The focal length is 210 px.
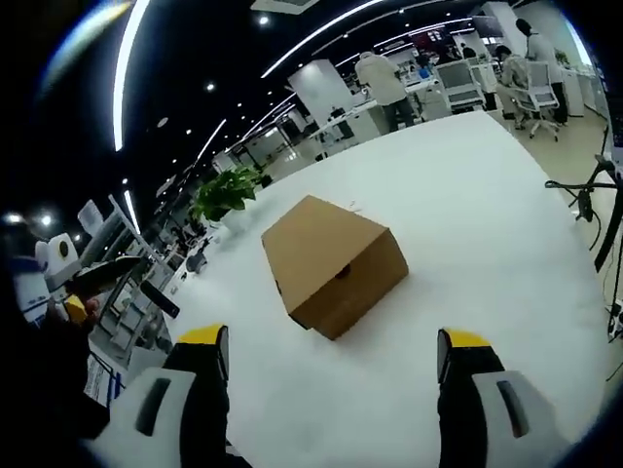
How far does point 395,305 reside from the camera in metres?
0.258

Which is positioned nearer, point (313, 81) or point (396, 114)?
point (396, 114)

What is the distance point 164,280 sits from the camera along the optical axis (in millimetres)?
2135

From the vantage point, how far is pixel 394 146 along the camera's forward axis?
70.4 cm

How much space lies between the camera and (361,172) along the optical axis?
2.206 feet

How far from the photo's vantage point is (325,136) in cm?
495.2

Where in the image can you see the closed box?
[334, 263]

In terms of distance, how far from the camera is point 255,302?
0.445 metres

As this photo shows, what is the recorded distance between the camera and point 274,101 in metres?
5.382

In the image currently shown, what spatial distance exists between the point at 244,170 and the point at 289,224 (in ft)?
2.318

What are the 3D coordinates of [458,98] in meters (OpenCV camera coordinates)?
(1.501, -1.572, 1.552)

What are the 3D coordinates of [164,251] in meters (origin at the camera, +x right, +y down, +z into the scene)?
(-4.926, 0.400, 4.832)

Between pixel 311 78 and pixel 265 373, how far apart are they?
6.390 meters

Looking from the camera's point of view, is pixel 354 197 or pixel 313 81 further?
pixel 313 81

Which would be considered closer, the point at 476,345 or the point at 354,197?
the point at 476,345

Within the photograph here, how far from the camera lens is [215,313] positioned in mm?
515

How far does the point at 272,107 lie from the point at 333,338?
7.043 m

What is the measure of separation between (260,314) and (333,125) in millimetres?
3581
